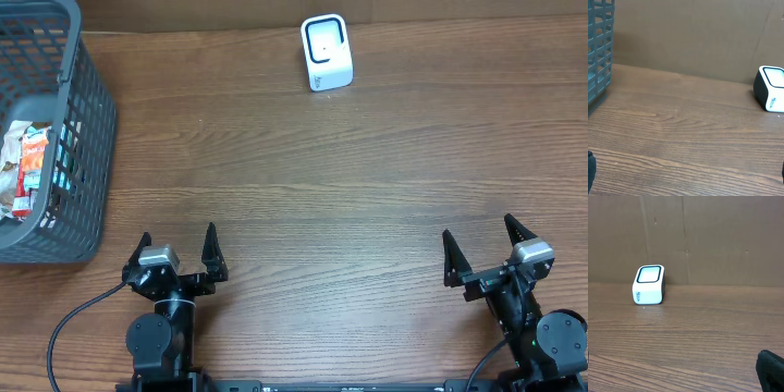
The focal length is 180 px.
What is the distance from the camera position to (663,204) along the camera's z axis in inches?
22.02

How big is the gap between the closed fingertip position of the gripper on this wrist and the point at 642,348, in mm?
295

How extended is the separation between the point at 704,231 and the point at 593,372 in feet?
1.590

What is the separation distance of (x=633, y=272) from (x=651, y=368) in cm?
46.5

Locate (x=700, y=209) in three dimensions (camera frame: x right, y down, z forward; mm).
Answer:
(43, -257, 541)

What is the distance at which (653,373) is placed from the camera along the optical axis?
306 millimetres

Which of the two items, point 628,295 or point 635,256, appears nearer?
point 628,295

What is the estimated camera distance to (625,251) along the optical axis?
66.6 cm

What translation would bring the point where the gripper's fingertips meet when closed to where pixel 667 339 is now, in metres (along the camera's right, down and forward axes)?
(-0.033, 0.065, 0.293)

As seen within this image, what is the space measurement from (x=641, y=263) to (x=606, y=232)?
0.175 m

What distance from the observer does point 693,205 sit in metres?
0.540

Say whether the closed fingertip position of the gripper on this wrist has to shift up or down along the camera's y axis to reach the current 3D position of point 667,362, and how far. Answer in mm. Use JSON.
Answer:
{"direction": "down", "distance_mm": 94}

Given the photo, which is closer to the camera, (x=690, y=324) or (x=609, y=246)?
(x=690, y=324)

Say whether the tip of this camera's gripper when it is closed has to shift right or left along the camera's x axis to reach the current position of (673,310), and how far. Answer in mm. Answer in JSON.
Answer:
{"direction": "left", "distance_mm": 28}

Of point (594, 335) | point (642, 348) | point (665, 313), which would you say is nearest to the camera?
point (642, 348)

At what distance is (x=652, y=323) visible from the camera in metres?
0.445

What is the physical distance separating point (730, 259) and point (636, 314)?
0.346 metres

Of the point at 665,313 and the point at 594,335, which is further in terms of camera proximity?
the point at 665,313

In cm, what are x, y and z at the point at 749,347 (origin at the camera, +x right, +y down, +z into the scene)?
(12.3, 10.4, 35.4)

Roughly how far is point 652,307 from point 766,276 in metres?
0.374

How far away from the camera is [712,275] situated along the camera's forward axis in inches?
24.53

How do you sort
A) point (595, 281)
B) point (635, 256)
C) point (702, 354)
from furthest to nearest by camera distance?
point (595, 281) > point (635, 256) > point (702, 354)

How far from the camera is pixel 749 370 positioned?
305 millimetres

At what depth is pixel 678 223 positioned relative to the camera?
0.574 meters

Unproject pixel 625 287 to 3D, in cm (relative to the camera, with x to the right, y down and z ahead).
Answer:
(-23.7, -2.4, 67.3)

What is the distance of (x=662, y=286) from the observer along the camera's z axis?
0.540 meters

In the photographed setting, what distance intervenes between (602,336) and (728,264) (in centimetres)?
43.4
